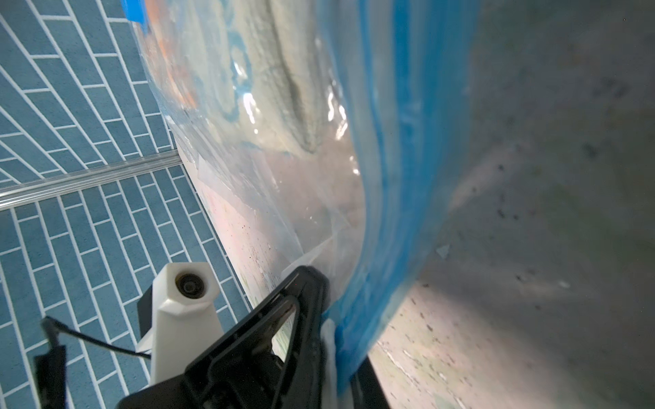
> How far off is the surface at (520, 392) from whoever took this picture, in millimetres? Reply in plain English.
The surface at (520, 392) appears at a camera distance of 78mm.
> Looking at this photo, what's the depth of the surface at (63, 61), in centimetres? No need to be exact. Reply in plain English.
In camera coordinates, the surface at (63, 61) has a depth of 42cm.
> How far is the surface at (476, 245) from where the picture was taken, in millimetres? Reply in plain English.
The camera sees the surface at (476, 245) at a depth of 72mm.
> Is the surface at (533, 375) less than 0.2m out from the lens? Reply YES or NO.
YES
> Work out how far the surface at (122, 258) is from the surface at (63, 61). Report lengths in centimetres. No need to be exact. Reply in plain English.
The actual distance between the surface at (122, 258) and the surface at (63, 61) is close to 41cm.
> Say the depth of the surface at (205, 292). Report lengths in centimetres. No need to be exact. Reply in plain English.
The surface at (205, 292) lies at roughly 15cm from the camera.
